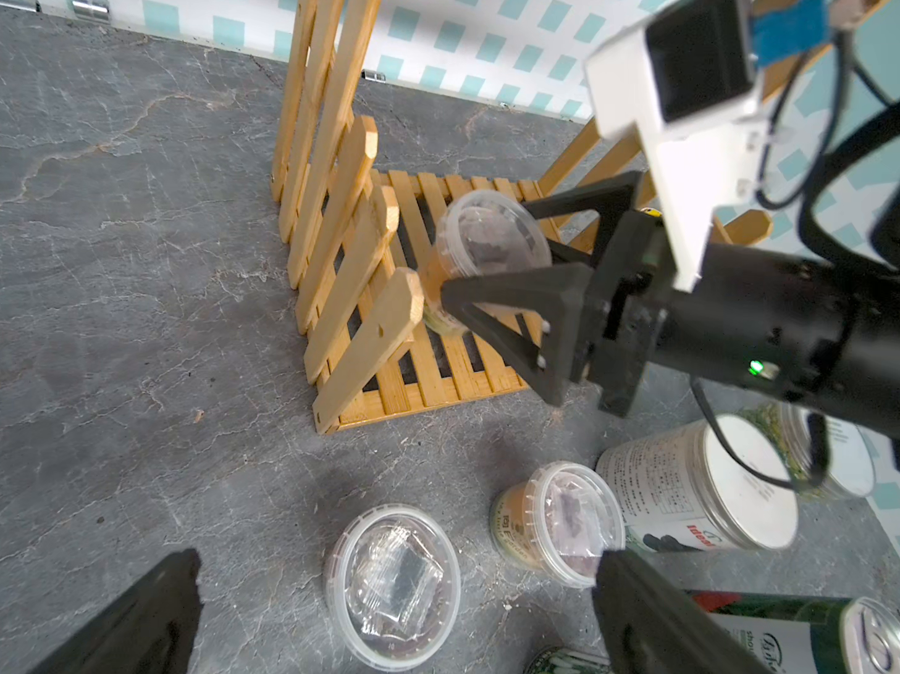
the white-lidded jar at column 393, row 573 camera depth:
20.9 centimeters
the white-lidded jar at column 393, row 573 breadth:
7.0 centimeters
